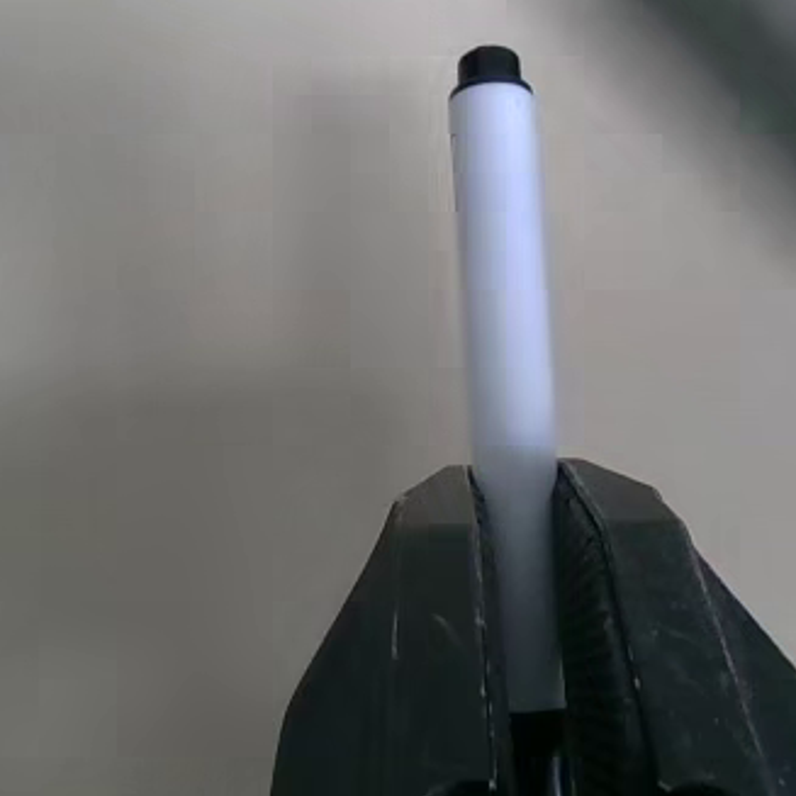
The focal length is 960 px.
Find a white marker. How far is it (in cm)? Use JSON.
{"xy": [502, 359], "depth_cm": 9.1}
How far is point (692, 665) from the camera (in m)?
0.064
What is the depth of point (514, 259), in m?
0.093
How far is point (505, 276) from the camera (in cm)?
9.3
